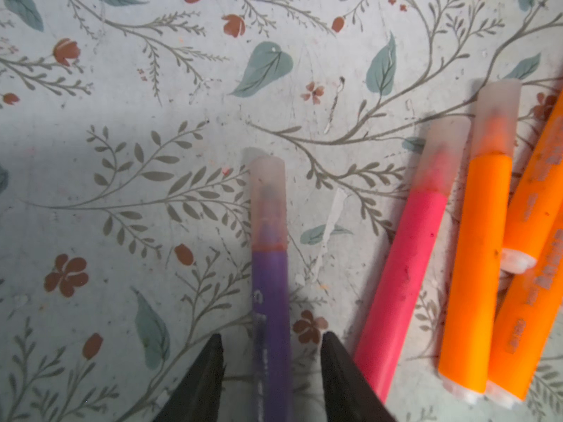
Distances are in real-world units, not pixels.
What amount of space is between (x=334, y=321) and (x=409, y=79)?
117 millimetres

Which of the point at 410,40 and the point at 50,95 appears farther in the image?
the point at 410,40

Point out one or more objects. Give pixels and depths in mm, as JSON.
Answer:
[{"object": "purple pen", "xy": [269, 292], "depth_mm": 96}, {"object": "translucent pen cap", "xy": [267, 200], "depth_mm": 107}]

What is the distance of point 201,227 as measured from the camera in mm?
104

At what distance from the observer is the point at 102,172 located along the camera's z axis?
3.96 inches

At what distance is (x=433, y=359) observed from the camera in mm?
111

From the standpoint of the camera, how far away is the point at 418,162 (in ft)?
0.393

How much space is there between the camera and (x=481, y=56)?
0.427 ft

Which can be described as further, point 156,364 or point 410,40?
point 410,40

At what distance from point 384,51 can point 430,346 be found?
0.135 meters

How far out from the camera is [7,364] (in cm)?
8.9

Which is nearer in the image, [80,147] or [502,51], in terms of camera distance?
[80,147]

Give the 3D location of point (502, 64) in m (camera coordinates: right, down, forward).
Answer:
(0.117, -0.073, 0.131)

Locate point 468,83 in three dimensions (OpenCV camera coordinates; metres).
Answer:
(0.097, -0.062, 0.127)

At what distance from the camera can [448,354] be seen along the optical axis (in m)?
0.104

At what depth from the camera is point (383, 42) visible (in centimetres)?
12.4

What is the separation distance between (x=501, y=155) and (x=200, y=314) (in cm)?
14.9
